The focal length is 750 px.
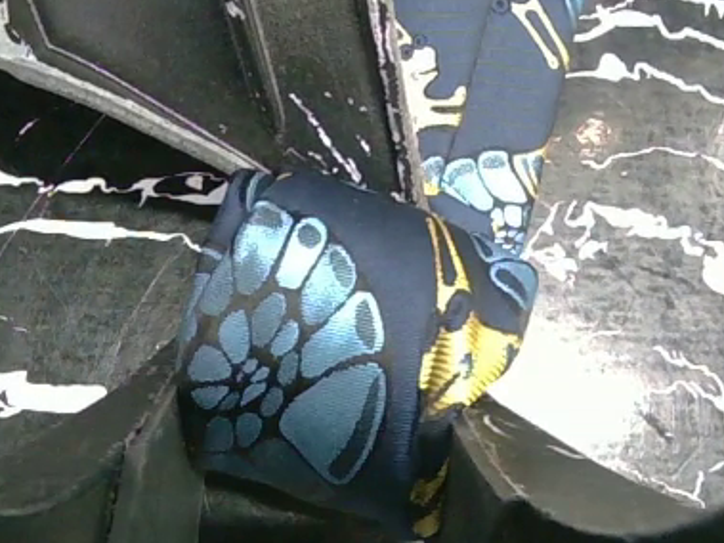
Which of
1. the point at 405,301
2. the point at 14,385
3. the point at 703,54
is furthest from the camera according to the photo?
the point at 703,54

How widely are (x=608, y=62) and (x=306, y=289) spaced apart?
118 millimetres

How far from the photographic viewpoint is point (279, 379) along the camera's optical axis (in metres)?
0.110

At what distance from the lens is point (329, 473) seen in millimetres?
113

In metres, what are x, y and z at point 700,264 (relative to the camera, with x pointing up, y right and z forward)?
(0.002, 0.079, 0.179)

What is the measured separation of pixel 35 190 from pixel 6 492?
0.099 meters

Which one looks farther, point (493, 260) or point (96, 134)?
point (96, 134)

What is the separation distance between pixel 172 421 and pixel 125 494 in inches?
1.00

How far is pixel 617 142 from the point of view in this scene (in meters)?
0.182

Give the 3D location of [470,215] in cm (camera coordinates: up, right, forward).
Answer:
(1.2, 2.4, 16.5)

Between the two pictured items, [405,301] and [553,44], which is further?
[553,44]

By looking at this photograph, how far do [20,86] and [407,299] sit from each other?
0.106 metres

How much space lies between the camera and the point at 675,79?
0.623 ft

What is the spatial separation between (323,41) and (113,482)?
75mm

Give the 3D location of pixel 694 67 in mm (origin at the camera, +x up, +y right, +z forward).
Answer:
(52, 84, 192)

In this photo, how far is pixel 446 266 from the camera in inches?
4.48

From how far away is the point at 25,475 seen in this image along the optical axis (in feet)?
0.254

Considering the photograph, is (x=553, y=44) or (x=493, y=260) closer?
(x=493, y=260)

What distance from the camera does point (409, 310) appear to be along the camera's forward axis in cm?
10.8

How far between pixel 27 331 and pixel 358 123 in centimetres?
7.9

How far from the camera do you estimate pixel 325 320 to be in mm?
109

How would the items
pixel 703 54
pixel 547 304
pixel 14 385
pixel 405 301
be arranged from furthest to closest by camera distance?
pixel 703 54, pixel 547 304, pixel 14 385, pixel 405 301

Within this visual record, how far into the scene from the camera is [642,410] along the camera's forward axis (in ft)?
0.549
